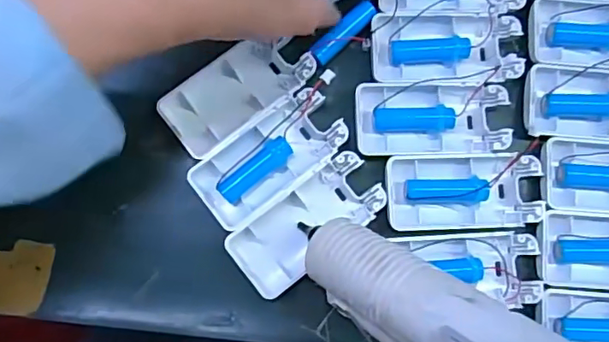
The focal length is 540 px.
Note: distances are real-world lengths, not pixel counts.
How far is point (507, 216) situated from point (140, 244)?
221mm

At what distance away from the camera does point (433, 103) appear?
1.086ft

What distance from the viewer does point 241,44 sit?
0.332 meters

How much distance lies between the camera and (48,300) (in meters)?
0.315

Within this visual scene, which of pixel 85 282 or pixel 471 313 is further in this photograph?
pixel 85 282

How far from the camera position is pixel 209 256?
0.321 metres

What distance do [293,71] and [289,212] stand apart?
87 millimetres

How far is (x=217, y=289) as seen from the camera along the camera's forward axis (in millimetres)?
319

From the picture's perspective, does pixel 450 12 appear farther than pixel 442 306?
Yes

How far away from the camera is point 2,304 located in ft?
1.014

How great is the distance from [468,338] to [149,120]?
8.79 inches

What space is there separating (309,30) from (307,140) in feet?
0.226

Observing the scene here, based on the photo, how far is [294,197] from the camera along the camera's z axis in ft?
1.062

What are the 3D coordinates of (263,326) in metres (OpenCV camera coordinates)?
(-0.024, 0.091, 0.318)

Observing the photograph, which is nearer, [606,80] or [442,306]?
[442,306]

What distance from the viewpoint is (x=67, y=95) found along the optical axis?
22.1 centimetres

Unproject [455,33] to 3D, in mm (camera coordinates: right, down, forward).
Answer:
(94, -85, 336)

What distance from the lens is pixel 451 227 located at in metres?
0.319

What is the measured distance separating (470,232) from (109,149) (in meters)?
0.207

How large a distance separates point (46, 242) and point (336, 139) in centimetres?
18.2

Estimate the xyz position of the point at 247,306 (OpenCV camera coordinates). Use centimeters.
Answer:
(-3.3, 8.0, 31.9)
